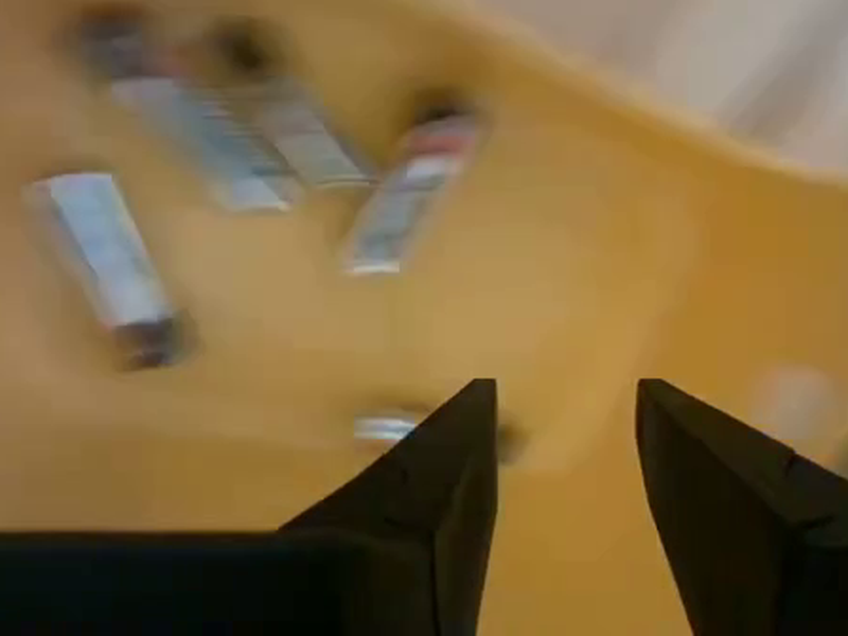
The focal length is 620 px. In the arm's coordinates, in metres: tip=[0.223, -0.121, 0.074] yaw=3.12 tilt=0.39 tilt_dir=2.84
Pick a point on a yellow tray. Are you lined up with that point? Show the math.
Yellow tray: at (633, 254)
Where the gripper would land: (440, 250)
Error right in the picture ≈ 0.065 m
Error up in the picture ≈ -0.010 m
Picture right, in the arm's axes = (cos(yaw), sin(yaw)) = (cos(3.12), sin(3.12)) = (-1.000, 0.022)
Picture up, in the arm's axes = (-sin(yaw), cos(yaw)) = (-0.022, -1.000)
Move = error right × picture right + error up × picture up = 0.065 × (-1.000, 0.022) + (-0.010) × (-0.022, -1.000) = (-0.065, 0.011) m
New position = tip + move = (0.223, -0.121) + (-0.065, 0.011) = (0.158, -0.110) m
Length of the move = √((-0.065)² + 0.011²) = 0.066 m
Lined up (within 0.02 m)? 0.066 ≥ 0.02, so no
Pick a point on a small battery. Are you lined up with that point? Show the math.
Small battery: at (78, 199)
Where the gripper would land: (440, 250)
Error right in the picture ≈ -0.085 m
Error up in the picture ≈ 0.025 m
Picture right, in the arm's axes = (cos(yaw), sin(yaw)) = (cos(3.12), sin(3.12)) = (-1.000, 0.022)
Picture up, in the arm's axes = (-sin(yaw), cos(yaw)) = (-0.022, -1.000)
Move = error right × picture right + error up × picture up = -0.085 × (-1.000, 0.022) + 0.025 × (-0.022, -1.000) = (0.084, -0.027) m
New position = tip + move = (0.223, -0.121) + (0.084, -0.027) = (0.307, -0.148) m
Length of the move = √(0.084² + (-0.027)²) = 0.088 m
Lined up (within 0.02 m)? 0.088 ≥ 0.02, so no
